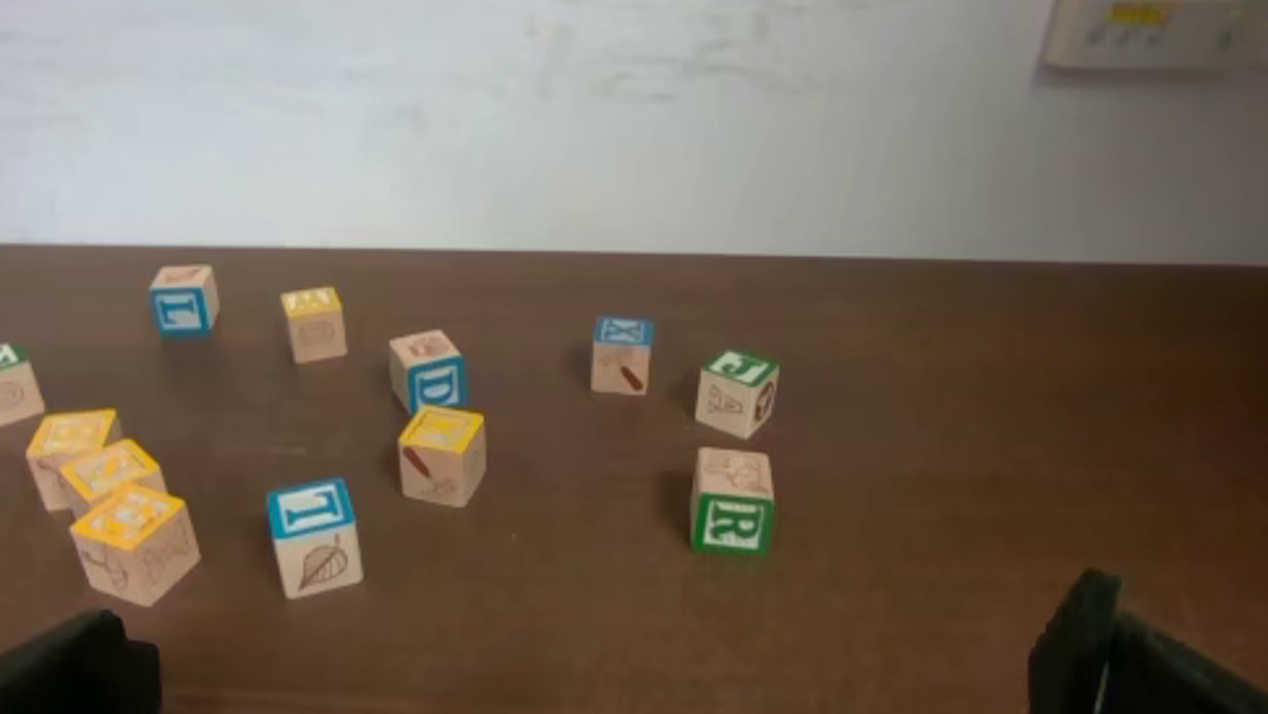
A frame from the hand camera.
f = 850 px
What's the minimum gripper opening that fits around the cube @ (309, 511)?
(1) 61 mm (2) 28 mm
(2) 28 mm
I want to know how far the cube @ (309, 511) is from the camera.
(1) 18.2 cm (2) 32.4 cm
(2) 32.4 cm
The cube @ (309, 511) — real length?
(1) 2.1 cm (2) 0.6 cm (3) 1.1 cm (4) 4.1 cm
(4) 4.1 cm
